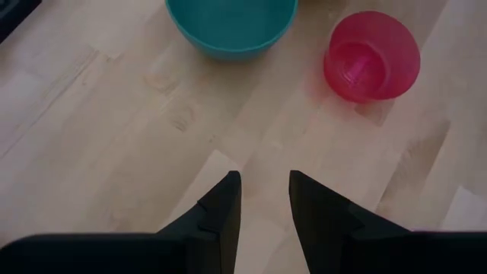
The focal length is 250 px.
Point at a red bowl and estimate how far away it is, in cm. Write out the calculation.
Location: (373, 57)
Edges: (325, 57), (419, 57)
Size in the image = 419 − 325 = 94 px
Real size ≈ 11.9 cm
Distance from the camera = focal length × real size ÷ size in the image = 250 × 11.9 ÷ 94 = 31.6 cm
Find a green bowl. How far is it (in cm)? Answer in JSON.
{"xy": [232, 27], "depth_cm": 33.1}
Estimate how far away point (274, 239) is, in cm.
30.3
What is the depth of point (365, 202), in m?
0.320
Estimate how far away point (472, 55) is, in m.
0.371
